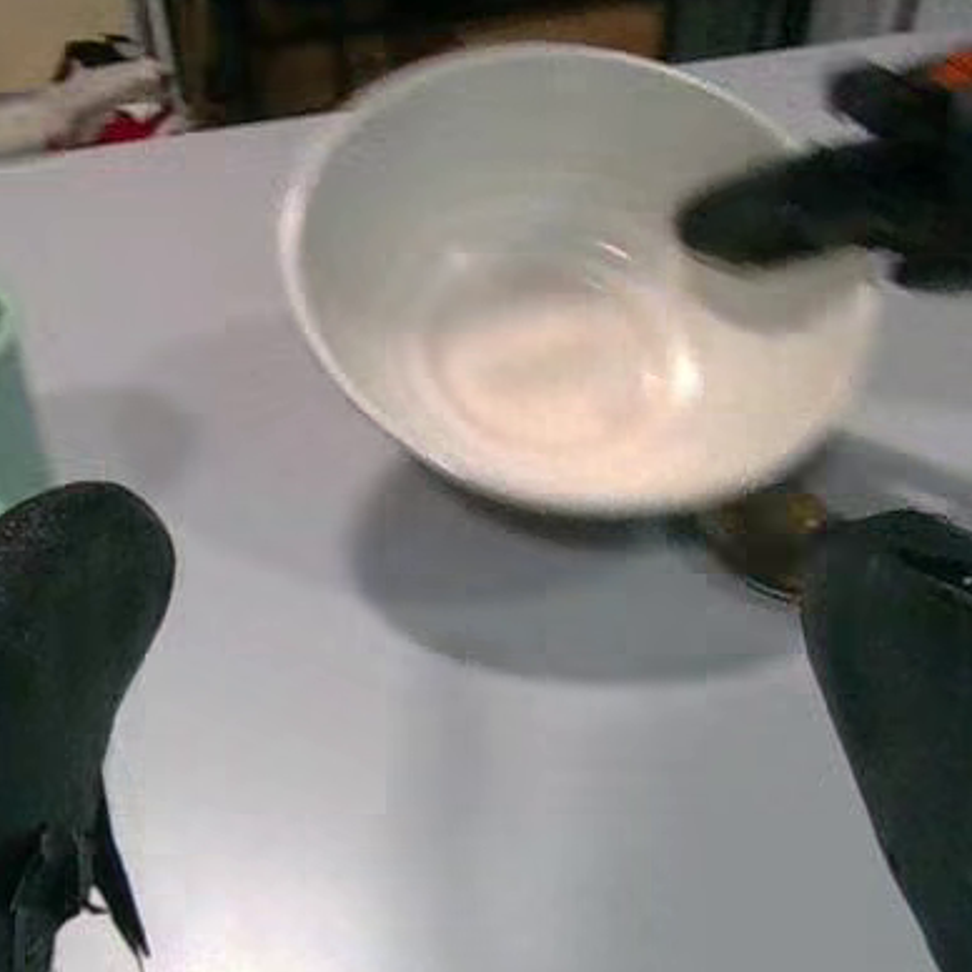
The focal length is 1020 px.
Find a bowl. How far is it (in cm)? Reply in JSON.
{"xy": [499, 291], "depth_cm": 32.1}
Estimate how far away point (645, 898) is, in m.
0.200
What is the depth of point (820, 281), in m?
0.278
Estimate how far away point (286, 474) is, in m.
0.314
